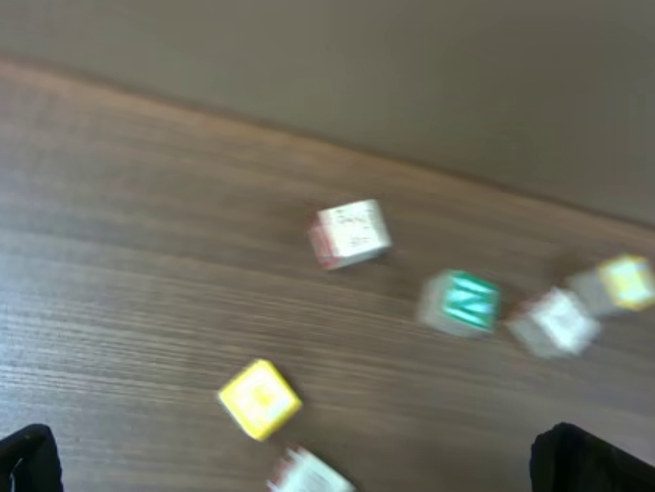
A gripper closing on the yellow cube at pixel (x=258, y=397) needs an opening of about 31mm.
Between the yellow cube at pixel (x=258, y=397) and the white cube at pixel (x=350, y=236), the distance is 103mm.
